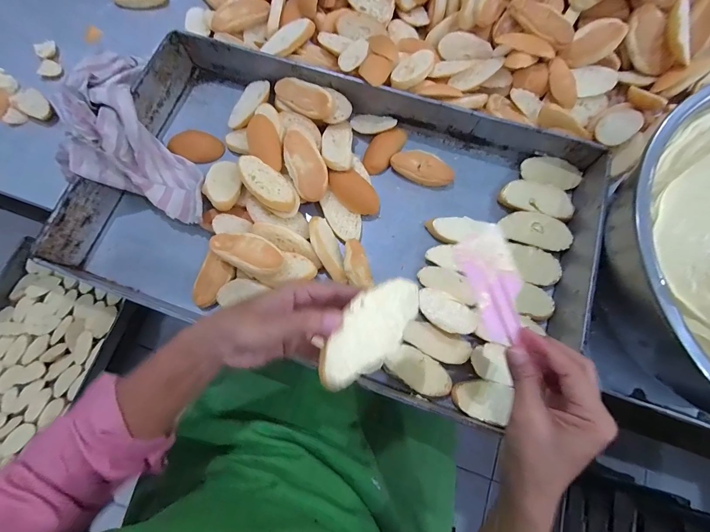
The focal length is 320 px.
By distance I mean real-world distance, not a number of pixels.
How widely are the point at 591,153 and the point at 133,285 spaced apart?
0.621m

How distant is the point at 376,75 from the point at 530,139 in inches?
8.67

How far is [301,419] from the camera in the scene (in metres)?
0.391

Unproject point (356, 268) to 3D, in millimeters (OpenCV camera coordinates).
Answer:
(2, 3, 391)

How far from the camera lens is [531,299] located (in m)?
0.389

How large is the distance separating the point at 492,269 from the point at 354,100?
0.330 meters

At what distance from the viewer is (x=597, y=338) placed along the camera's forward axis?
39.4 cm

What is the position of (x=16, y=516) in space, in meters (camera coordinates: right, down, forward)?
(-0.239, 0.176, 0.225)

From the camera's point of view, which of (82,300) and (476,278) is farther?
(82,300)

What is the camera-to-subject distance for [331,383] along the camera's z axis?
23.8cm

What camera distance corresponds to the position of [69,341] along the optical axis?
86.5 cm

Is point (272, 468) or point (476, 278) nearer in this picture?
point (476, 278)

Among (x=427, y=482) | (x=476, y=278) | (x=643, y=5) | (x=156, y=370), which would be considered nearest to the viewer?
(x=476, y=278)

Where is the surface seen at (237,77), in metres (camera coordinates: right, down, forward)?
(-0.184, -0.293, 0.497)

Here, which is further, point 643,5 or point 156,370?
point 643,5

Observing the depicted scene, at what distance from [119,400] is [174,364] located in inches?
2.05

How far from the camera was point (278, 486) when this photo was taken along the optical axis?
30.9 centimetres

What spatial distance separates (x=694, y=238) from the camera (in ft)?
0.917

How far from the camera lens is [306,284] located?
26.7 centimetres

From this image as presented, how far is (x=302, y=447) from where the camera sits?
0.358 m

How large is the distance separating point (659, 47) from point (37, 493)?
854mm

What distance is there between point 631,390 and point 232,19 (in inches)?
30.03

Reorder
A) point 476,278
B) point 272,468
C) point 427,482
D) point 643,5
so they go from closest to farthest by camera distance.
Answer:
point 476,278, point 272,468, point 427,482, point 643,5
